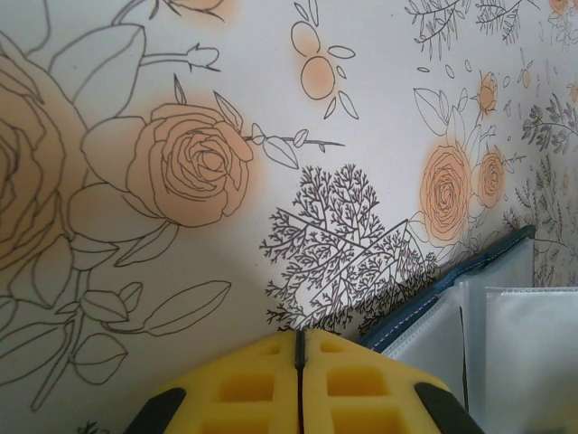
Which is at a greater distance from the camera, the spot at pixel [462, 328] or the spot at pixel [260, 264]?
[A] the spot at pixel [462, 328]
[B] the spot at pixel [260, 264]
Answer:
A
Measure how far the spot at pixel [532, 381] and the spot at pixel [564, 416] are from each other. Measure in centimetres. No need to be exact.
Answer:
2 cm
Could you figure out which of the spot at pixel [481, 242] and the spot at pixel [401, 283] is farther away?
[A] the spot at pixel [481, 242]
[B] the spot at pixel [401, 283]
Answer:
A
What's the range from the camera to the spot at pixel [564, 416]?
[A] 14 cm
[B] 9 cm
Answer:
A
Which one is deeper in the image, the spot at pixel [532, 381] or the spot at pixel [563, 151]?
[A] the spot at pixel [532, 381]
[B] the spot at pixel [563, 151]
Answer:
B
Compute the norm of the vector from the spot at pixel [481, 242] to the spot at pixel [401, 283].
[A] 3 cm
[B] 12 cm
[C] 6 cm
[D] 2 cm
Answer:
C
